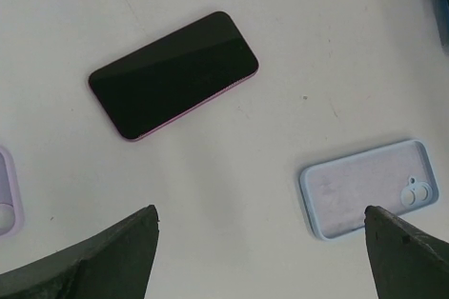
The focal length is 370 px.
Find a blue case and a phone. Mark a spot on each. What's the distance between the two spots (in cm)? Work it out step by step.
Blue case: at (391, 177), depth ≈ 39.6 cm
Phone: at (169, 77), depth ≈ 34.2 cm
Offset in the image plane ≈ 24.1 cm
Depth offset = 39.6 − 34.2 = 5.4 cm
Total distance = √(offset in the image plane² + depth offset²) = √(24.1² + 5.4²) = 24.7 cm
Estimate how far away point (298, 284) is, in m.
0.356
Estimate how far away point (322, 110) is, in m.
0.384
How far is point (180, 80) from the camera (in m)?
0.344
